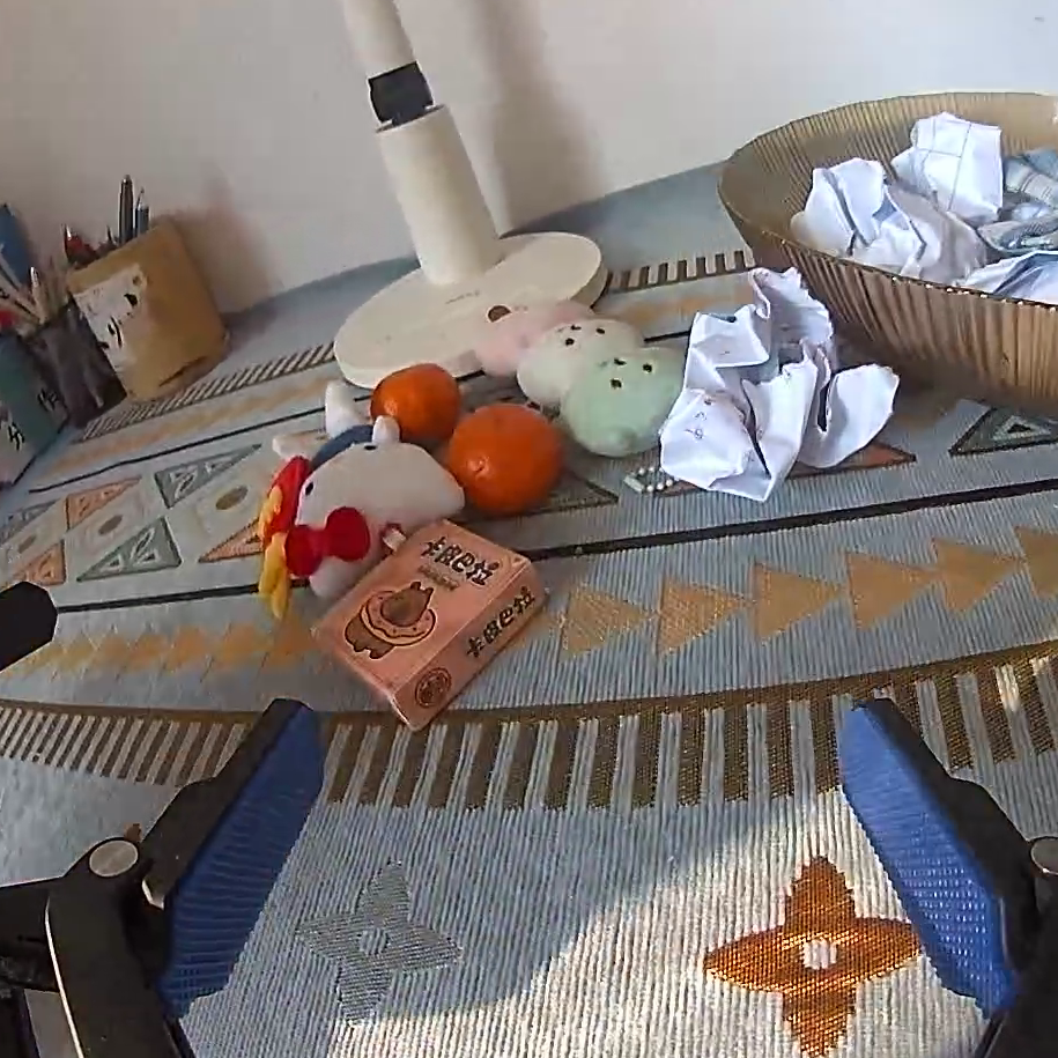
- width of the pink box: 2.1 inches
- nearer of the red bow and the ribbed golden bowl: The ribbed golden bowl
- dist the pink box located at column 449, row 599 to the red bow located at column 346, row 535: 1.7 inches
